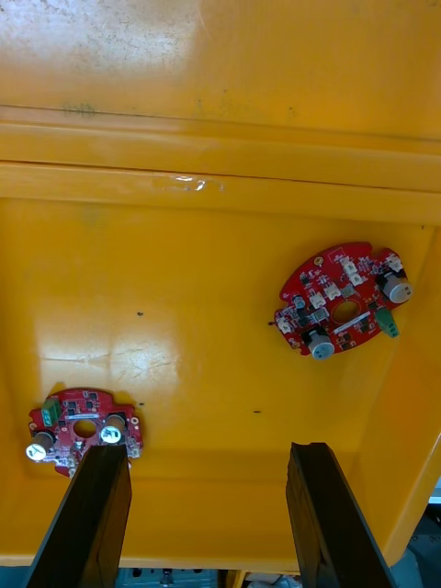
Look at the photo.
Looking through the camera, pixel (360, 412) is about 30.4 centimeters away.
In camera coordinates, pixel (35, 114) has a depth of 20.0 centimeters.
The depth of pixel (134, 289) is 24.9 centimeters.
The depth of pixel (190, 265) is 24.1 centimeters.
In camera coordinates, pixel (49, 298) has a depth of 25.0 centimeters.
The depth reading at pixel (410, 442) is 25.4 centimeters.
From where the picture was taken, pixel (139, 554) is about 28.3 centimeters away.
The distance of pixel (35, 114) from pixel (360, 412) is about 32.1 centimeters.
